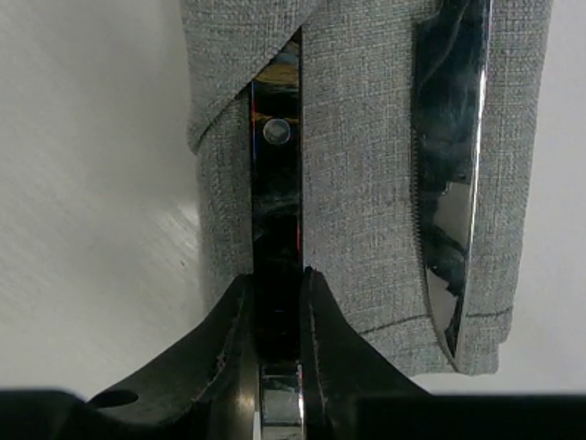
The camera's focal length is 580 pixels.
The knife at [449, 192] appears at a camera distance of 16.1 cm.
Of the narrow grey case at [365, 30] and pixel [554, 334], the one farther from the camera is pixel [554, 334].
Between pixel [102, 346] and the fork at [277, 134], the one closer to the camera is the fork at [277, 134].
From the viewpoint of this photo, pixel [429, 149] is 15.6 cm away.
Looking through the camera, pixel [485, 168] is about 15.6 cm away.
